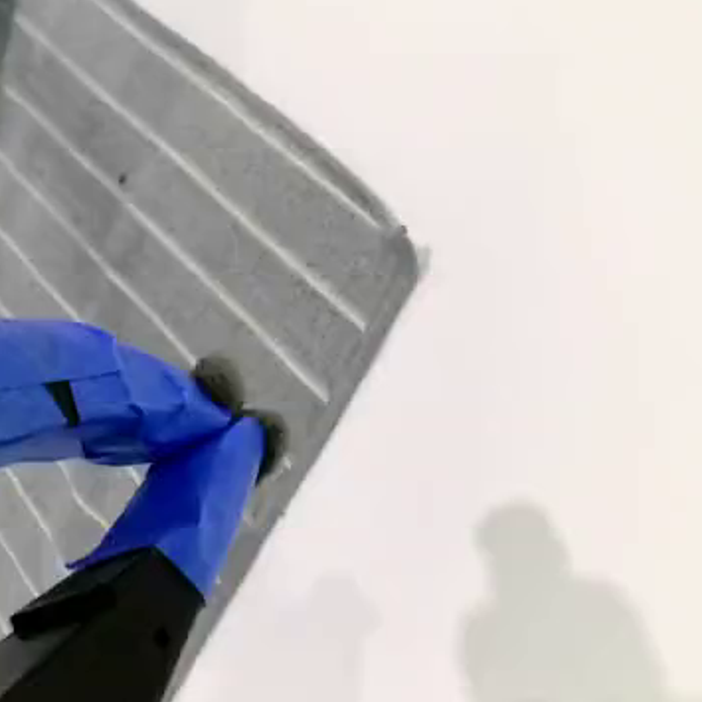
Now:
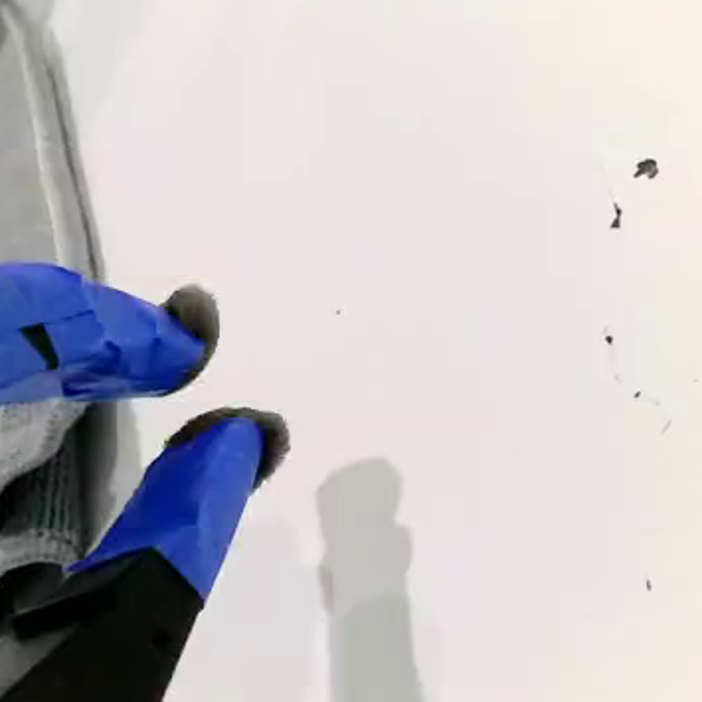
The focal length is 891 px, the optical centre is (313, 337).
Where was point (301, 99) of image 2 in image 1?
[692, 204]
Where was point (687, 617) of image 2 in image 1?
out of view
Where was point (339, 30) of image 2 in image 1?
out of view
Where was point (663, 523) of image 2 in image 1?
out of view
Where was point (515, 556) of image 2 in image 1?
out of view
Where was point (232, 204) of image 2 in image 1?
[603, 318]
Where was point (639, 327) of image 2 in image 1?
out of view
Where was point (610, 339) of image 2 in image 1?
out of view
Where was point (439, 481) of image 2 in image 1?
out of view
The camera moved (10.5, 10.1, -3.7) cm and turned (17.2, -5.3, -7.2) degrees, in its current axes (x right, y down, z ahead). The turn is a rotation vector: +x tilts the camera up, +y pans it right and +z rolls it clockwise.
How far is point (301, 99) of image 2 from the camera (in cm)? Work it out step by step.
Same point in image 1: (692, 204)
Lens distortion: small
Without the rotation = (692, 204) rotated by (-17.2, 5.3, 7.2) degrees = (795, 530)
Disparity in x = 795 - 301 = 494 px
Pixels from centre = 795 - 313 = 482 px
Depth = (focal length * move right - pixels from centre * move ahead) / disparity = (891 * 10.5 - 482 * (-3.7)) / 494 = (9355.5 - (-1783.4)) / 494 = 11138.9 / 494 = 22.5 cm
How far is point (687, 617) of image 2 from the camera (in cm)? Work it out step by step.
Same point in image 1: out of view, so can't triangulate
Estimated depth ≈ 11.4 cm
